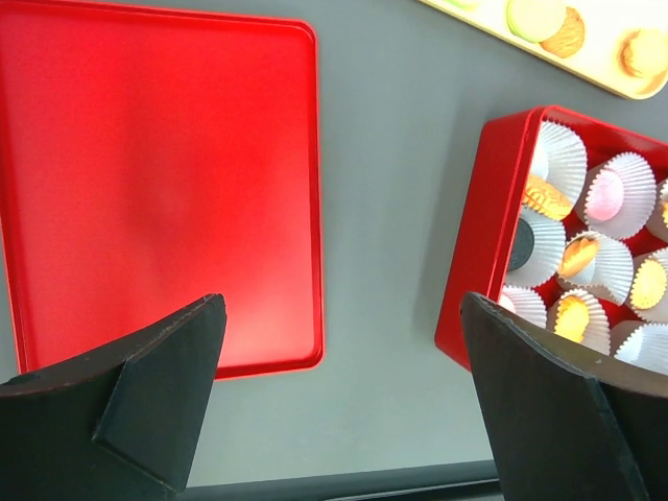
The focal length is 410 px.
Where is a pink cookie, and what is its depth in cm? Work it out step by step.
Pixel: (603, 203)
Edges: (597, 221), (614, 172)
Span in the image = √((614 - 597)² + (221 - 172)²) = 52 px
Actual span ≈ 4.4 cm
Distance from the camera = focal length × actual span / span in the image = 410 × 4.4 / 52 = 34.7 cm
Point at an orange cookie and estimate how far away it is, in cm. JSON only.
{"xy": [565, 44], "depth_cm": 33.1}
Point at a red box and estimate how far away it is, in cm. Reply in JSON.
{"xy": [481, 256], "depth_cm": 30.3}
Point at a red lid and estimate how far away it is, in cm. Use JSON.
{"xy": [159, 130], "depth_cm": 27.0}
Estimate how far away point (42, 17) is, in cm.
24.5
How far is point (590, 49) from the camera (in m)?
0.345
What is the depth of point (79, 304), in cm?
27.0
